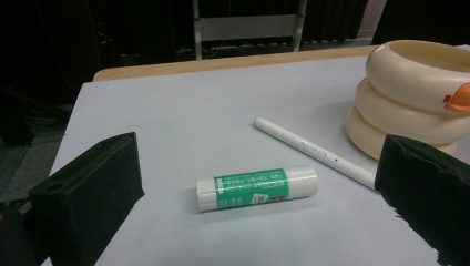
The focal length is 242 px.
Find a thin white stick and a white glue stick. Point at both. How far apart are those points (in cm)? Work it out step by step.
Thin white stick: at (314, 150), depth ≈ 23.8 cm
White glue stick: at (257, 186), depth ≈ 18.6 cm
Offset in the image plane ≈ 6.5 cm
Depth offset = 23.8 - 18.6 = 5.2 cm
Distance = √(offset in the image plane² + depth offset²) = √(6.5² + 5.2²) = 8.3 cm
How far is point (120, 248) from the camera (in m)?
0.167
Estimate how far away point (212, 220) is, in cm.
18.6
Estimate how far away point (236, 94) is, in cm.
34.0
